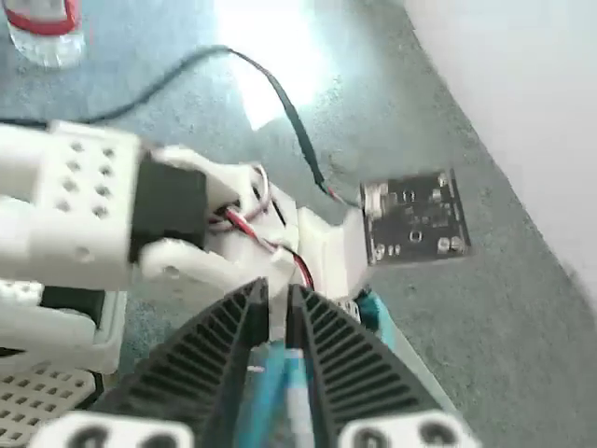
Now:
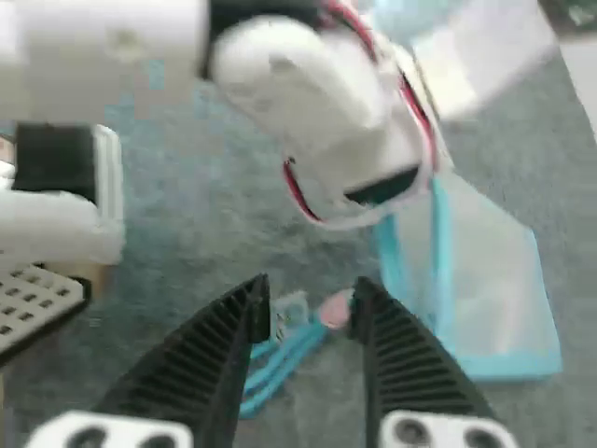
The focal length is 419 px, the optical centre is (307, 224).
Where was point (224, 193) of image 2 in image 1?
hidden
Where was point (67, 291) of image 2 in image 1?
[83, 382]
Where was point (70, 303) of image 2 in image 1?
[86, 391]
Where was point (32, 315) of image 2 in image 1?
[55, 406]
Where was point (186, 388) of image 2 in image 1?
on the gripper
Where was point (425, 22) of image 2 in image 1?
[362, 125]
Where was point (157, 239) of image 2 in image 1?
[156, 329]
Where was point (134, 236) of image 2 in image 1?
[137, 329]
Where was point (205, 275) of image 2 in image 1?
hidden
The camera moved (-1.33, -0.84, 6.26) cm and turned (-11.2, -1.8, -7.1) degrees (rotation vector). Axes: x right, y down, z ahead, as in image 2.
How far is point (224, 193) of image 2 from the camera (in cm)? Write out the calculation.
Same point in image 1: hidden, so can't triangulate
Depth ~ 29.9 cm
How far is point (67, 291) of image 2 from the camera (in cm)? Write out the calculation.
Same point in image 1: (83, 382)
Lens distortion: small
Without the rotation = (83, 382) rotated by (11.2, 1.8, 7.1) degrees = (98, 267)
Shift in x = 98 - 67 = 31 px
Pixels from centre = 98 - 307 = -209 px
Depth = (focal length * move right - pixels from centre * move ahead) / shift = (419 * (-1.33) - (-209) * 6.26) / 31 = (-557.27 - (-1308.34)) / 31 = 751.07 / 31 = 24.2 cm
